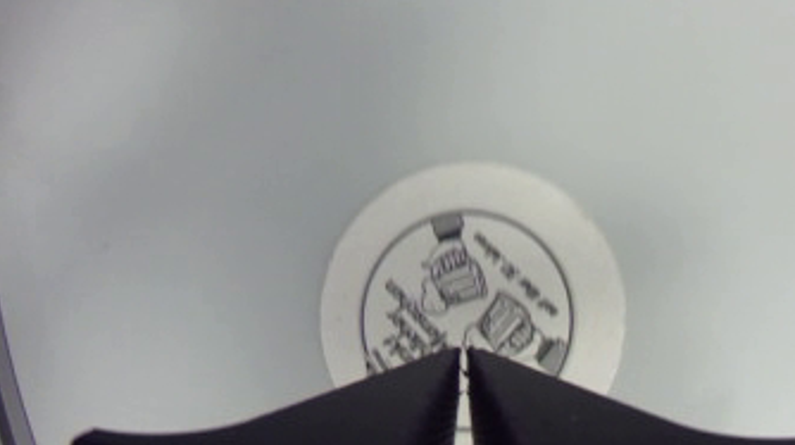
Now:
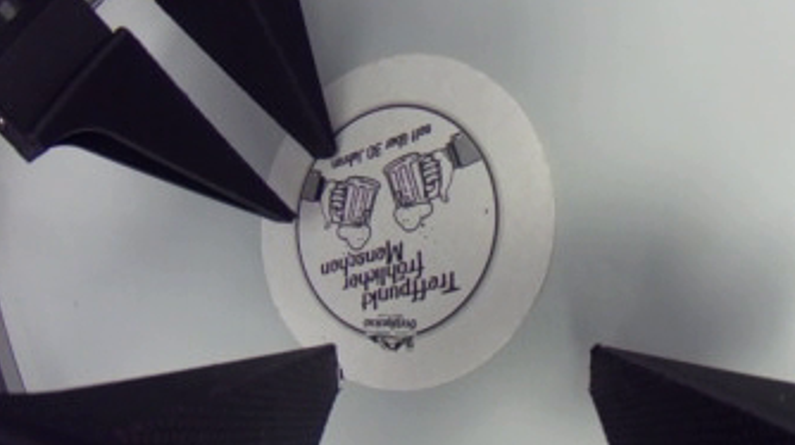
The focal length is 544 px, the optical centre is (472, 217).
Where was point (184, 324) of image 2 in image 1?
[260, 295]
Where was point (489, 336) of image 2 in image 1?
[622, 359]
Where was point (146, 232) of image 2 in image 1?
[226, 187]
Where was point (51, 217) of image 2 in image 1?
[85, 143]
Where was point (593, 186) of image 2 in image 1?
[732, 247]
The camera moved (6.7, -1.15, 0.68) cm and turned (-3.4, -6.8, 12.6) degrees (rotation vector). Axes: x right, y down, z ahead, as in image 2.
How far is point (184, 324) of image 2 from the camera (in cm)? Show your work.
Same point in image 1: (260, 295)
Lens distortion: too large to triangulate
Estimated depth ~ 19.4 cm
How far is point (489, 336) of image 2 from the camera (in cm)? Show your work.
Same point in image 1: (622, 359)
Lens distortion: small
Without the rotation = (622, 359) rotated by (3.4, 6.8, -12.6) degrees = (717, 286)
Shift in x = 717 - 489 = 228 px
Pixels from centre = 717 - 472 = 245 px
Depth = (focal length * move right - pixels from centre * move ahead) / shift = (544 * 6.7 - 245 * 0.68) / 228 = (3644.8 - 166.6) / 228 = 3478.2 / 228 = 15.3 cm
